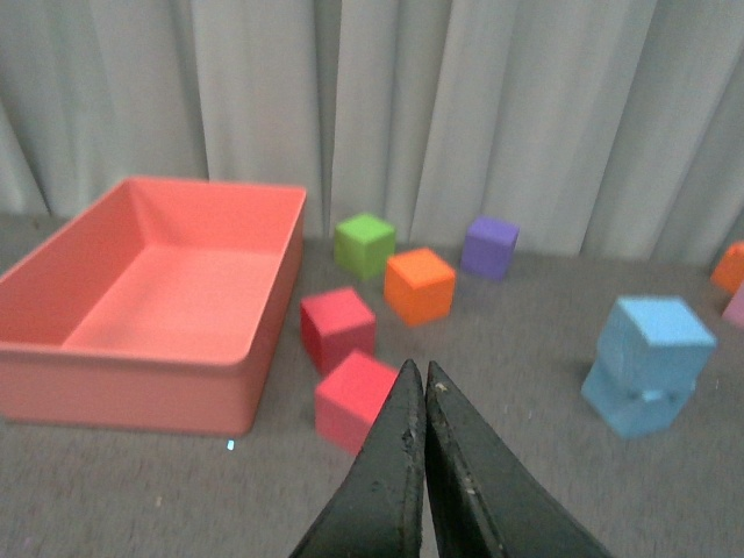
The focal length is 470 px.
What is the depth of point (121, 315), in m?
0.535
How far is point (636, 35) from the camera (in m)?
0.547
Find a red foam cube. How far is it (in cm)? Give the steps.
Position in the image: (352, 394)
Endpoints: (327, 439), (370, 357)
Span in the image = sqrt((370 - 327)^2 + (439 - 357)^2) = 93 px
Actual span: about 8.0 cm
Distance from the camera = focal length * actual span / span in the image = 470 * 8.0 / 93 = 40.4 cm
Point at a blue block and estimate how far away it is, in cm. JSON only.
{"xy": [655, 345], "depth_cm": 36.7}
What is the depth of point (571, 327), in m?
0.570
